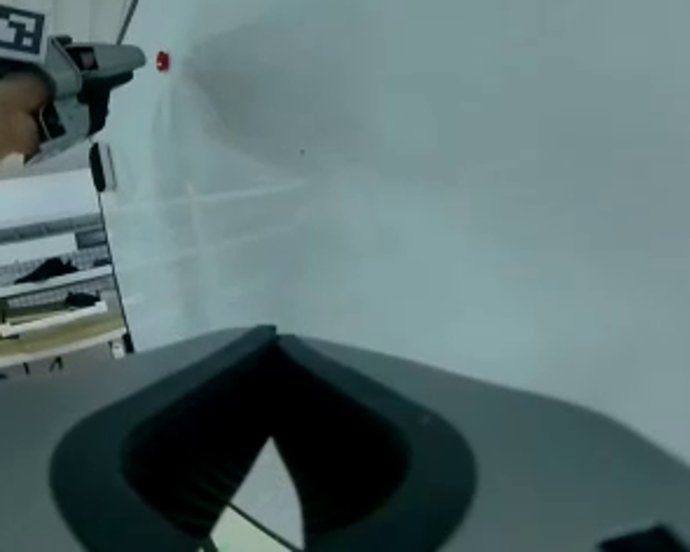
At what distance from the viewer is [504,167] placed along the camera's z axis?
0.165 meters

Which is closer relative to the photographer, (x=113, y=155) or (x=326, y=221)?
(x=326, y=221)

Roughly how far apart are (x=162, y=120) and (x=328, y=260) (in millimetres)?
328

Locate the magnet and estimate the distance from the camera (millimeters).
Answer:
[162,57], 357 millimeters

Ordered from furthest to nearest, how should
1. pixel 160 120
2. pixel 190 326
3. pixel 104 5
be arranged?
pixel 104 5 > pixel 190 326 > pixel 160 120

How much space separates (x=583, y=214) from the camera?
15.0cm

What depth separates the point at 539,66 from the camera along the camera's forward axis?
0.136 metres

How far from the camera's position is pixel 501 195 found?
0.171 m

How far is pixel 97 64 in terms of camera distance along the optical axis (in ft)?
0.873

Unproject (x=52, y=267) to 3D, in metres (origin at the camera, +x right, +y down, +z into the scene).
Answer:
(-1.839, 0.083, 1.867)

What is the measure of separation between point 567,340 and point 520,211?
6.7cm

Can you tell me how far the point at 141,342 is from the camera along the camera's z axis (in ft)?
2.387

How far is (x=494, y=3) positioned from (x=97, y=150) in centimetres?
78.2

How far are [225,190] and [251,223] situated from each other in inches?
2.00

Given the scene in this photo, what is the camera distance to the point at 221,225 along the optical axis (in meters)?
0.355

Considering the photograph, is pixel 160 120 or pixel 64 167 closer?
pixel 160 120

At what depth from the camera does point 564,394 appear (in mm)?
182

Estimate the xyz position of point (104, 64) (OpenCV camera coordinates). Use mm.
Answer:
(-256, -210, 272)
